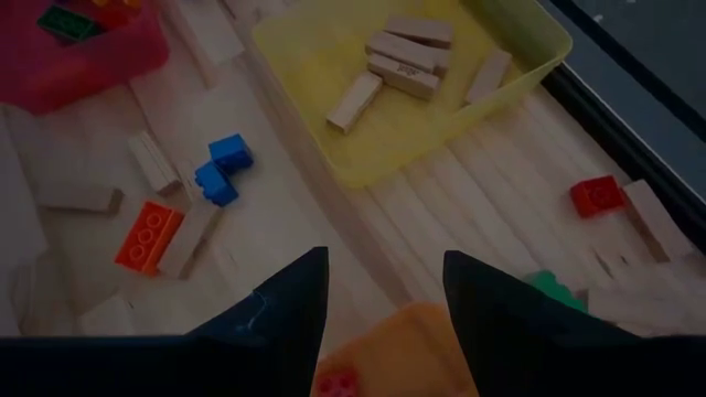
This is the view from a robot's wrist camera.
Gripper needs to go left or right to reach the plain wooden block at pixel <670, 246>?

Right

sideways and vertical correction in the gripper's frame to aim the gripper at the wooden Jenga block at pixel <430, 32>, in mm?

Right 72 millimetres, up 91 millimetres

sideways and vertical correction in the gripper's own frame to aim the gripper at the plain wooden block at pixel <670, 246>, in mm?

Right 272 millimetres, down 96 millimetres

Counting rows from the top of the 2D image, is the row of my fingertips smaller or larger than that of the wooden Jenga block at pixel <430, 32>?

Larger

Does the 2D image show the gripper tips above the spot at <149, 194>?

No

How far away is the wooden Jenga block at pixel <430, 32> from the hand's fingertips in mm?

Around 360 millimetres

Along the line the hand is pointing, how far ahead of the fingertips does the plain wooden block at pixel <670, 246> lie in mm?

Around 189 millimetres

